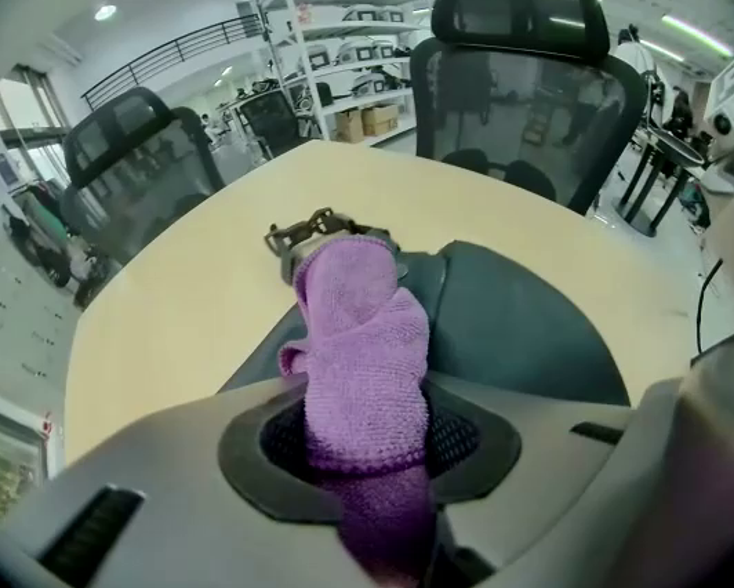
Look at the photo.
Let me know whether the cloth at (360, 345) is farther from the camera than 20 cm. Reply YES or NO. NO
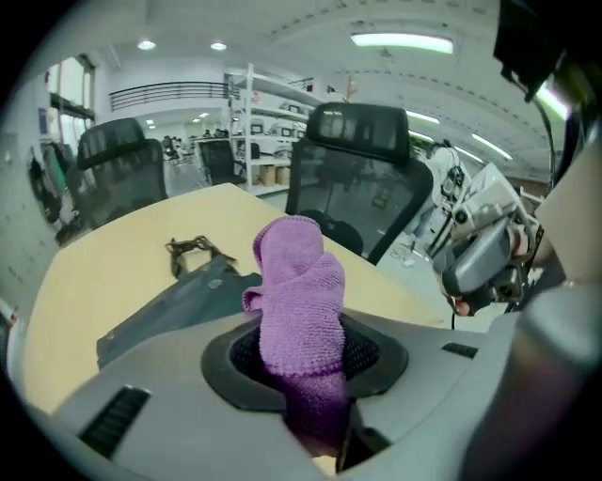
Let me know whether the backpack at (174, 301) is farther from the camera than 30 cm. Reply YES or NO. NO
